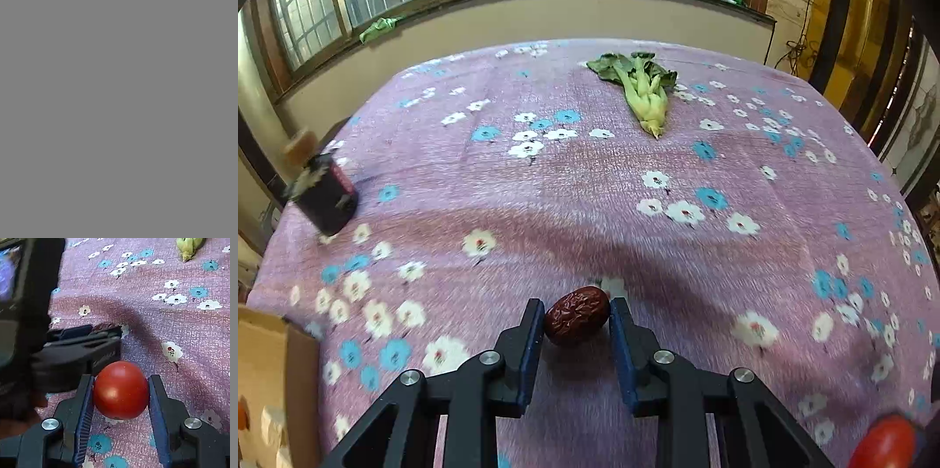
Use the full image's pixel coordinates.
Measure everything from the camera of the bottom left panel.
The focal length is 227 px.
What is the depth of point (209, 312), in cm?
22.5
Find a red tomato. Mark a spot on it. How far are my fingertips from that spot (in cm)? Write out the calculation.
Where the fingertips would meet: pixel (121, 385), depth ~ 12.9 cm
Red tomato: pixel (120, 389), depth ~ 10.6 cm
Ahead = object depth - fingertip depth = 10.6 - 12.9 = -2.3 cm
Right of the fingertips ~ -0.1 cm
Down from the fingertips ~ -0.4 cm
Straight-line distance = sqrt(ahead**2 + right**2 + down**2) = sqrt((-2.3)**2 + (-0.1)**2 + (-0.4)**2) = 2.3 cm
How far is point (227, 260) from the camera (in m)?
0.28
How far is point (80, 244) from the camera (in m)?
0.52
